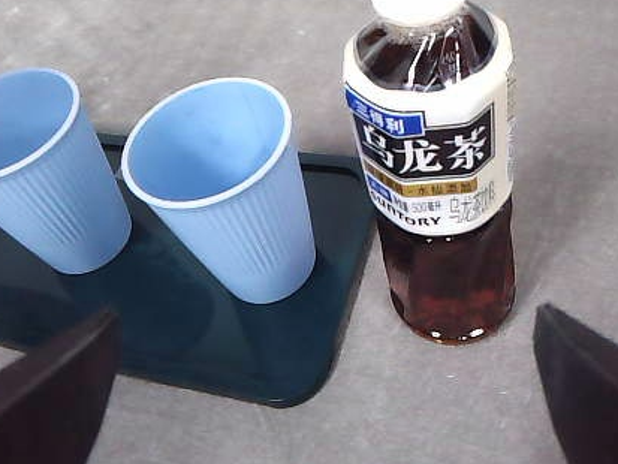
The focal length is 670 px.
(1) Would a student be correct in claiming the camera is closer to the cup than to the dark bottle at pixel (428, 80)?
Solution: no
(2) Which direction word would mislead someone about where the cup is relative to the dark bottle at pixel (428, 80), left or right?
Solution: right
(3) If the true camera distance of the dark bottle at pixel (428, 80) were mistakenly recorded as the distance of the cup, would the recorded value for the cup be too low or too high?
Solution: too low
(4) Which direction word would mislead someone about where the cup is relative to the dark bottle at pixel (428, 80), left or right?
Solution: right
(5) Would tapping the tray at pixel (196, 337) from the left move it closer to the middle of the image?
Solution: yes
